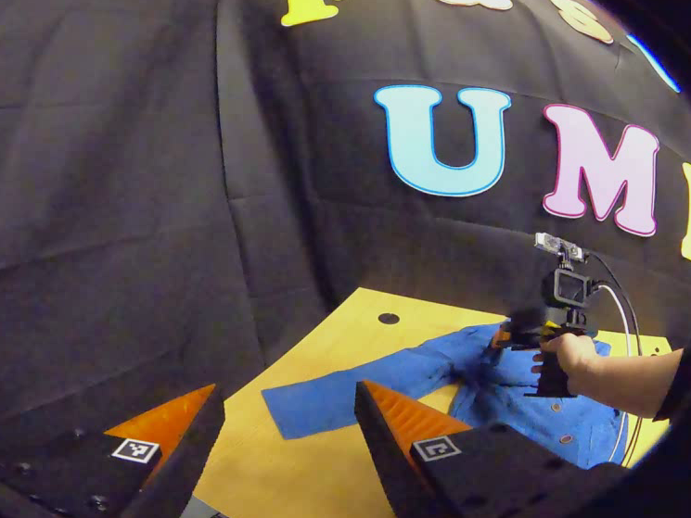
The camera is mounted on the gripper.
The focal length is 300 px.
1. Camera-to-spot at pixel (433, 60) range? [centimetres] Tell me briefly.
Estimated at 55 centimeters.
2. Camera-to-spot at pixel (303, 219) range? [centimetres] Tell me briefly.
Estimated at 88 centimeters.
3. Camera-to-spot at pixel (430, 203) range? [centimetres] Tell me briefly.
Estimated at 72 centimeters.
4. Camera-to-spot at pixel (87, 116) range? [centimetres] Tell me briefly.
Estimated at 42 centimeters.
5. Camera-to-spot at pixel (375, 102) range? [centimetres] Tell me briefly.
Estimated at 66 centimeters.
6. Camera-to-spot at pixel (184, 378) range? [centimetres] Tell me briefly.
Estimated at 69 centimeters.
